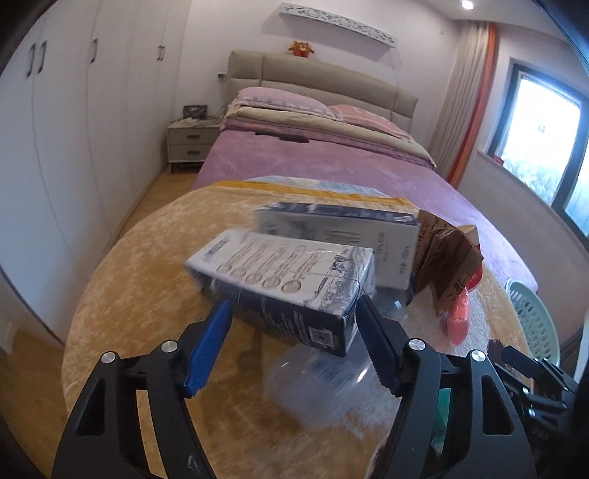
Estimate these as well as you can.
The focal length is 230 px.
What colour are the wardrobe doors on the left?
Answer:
The wardrobe doors are white.
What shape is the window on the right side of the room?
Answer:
The window is rectangular.
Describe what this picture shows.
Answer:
A black gripper is in front of a pile of boxes and other items on a tan surface, with a bed, a nightstand and white wardrobes in the bedroom behind.
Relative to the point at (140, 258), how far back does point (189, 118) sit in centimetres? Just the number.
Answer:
155.1
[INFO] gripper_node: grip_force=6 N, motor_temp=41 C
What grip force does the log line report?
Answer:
The log line reports a grip force of 6 N.
